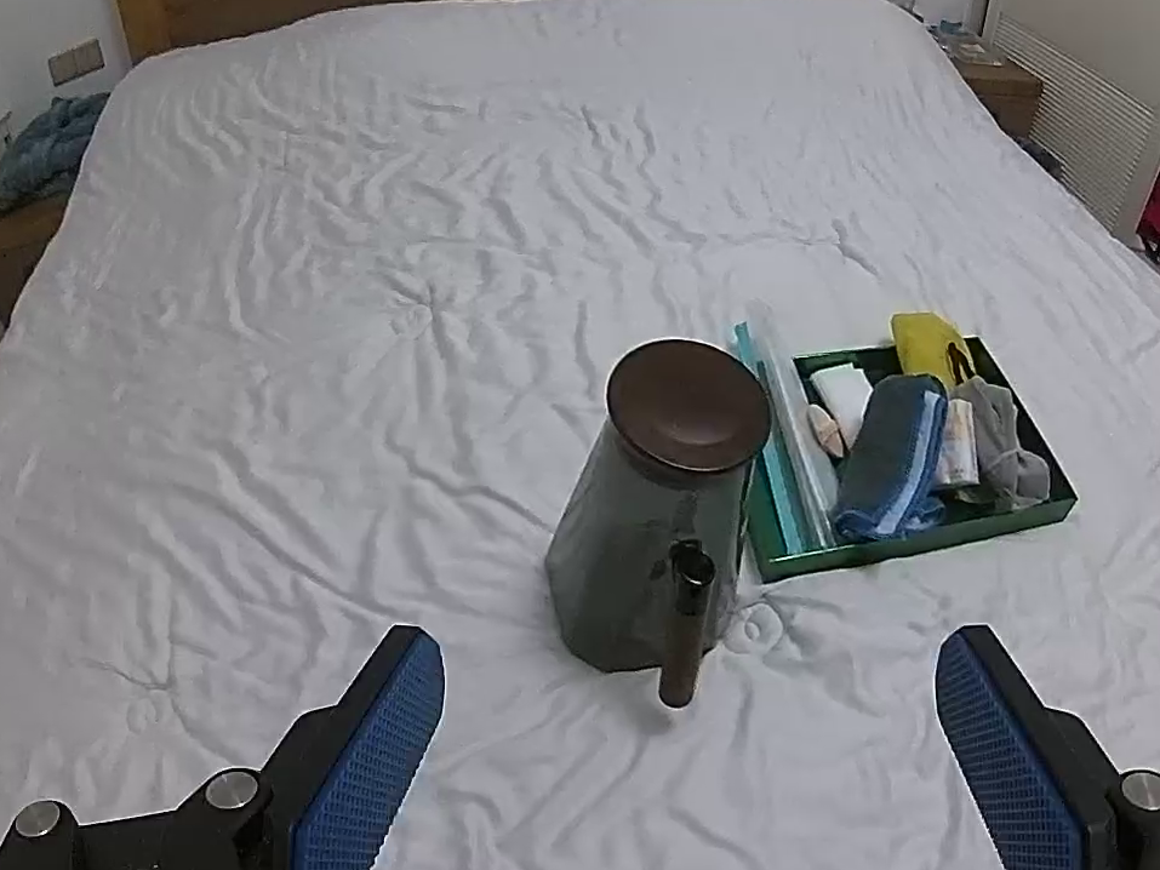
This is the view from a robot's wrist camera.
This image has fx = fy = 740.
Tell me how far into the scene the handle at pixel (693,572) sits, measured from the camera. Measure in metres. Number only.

0.353

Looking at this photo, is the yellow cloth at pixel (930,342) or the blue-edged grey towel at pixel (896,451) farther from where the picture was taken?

yellow cloth

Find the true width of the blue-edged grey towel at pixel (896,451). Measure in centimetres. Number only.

6.5

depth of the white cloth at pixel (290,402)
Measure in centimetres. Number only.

59.0

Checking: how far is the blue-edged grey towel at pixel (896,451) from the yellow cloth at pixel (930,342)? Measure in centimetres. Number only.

15.8

